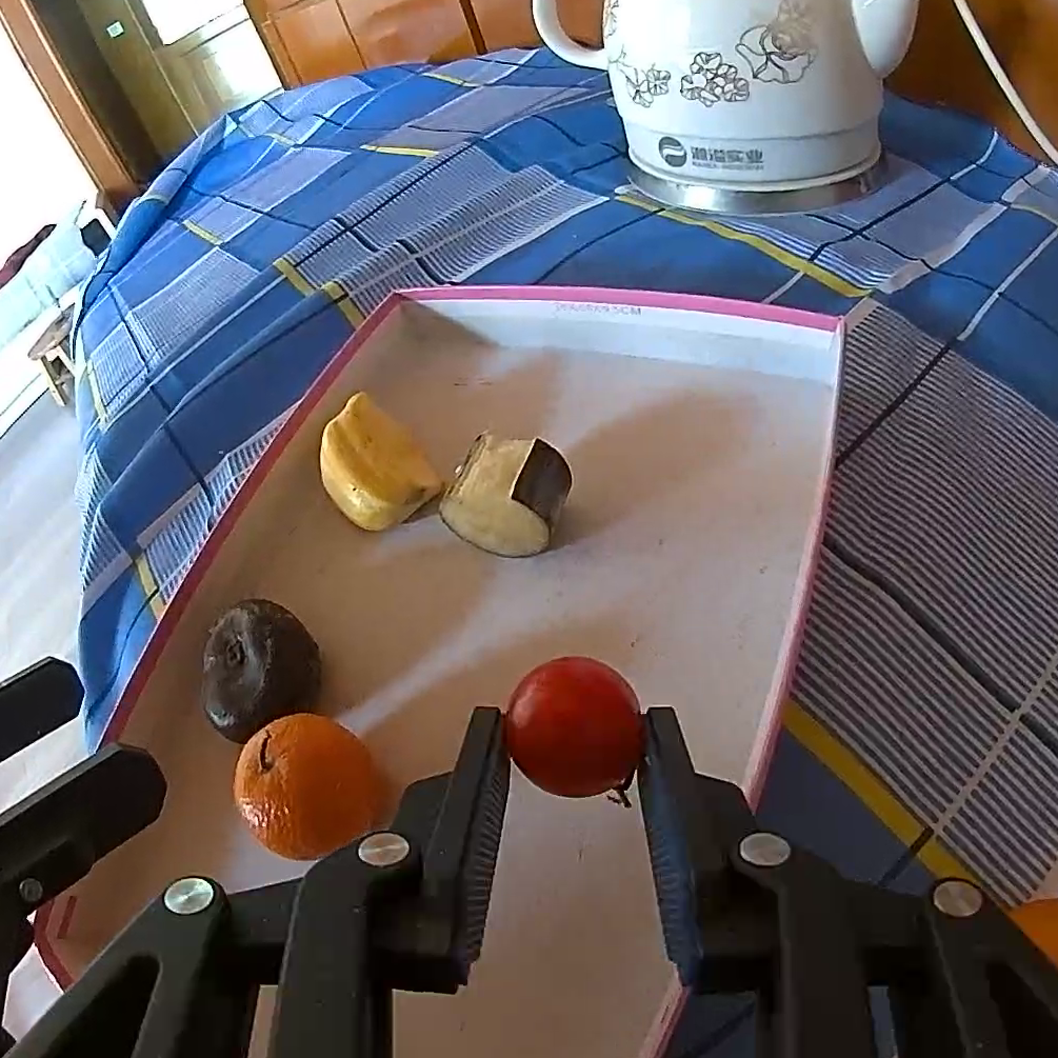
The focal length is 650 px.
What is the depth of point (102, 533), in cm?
24.8
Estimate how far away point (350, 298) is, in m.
0.303
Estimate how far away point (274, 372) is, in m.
0.285
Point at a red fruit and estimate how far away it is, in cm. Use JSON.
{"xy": [576, 740], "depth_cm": 10.8}
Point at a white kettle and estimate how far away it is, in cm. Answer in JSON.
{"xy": [744, 40], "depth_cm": 21.4}
